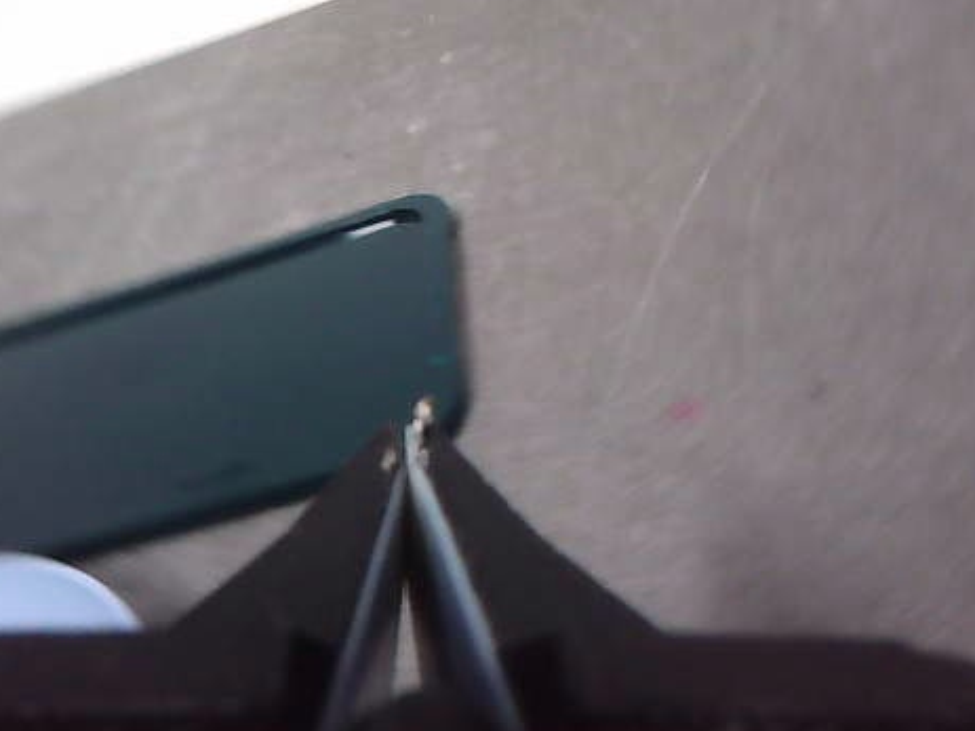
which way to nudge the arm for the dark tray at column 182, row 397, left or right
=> left
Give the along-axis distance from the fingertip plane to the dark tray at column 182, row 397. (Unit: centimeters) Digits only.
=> 22.3
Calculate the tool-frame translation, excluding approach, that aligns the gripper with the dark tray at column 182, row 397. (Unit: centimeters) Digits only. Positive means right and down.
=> [-8.8, 11.0]
